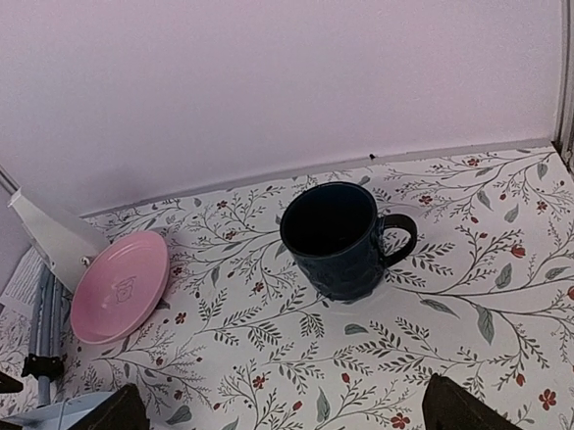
**Which of the image's two halves, left or right, should you print if you want the pink plate seen at (120, 289) out of the print? Answer in JSON.**
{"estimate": "right"}

**Which border of the frame, right or left, lies furthest from the pink plate seen at (120, 289)? Answer in JSON.**
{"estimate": "right"}

